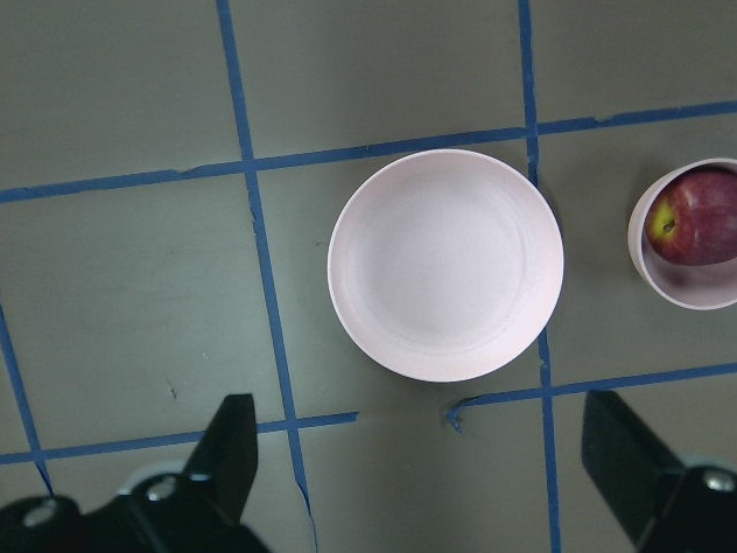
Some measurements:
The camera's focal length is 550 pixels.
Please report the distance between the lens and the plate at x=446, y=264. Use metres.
~0.478 m.
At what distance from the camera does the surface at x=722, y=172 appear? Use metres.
~0.426 m.
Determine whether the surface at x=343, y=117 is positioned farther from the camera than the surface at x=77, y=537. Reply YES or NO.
YES.
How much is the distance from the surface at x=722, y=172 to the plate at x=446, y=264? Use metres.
~0.231 m.
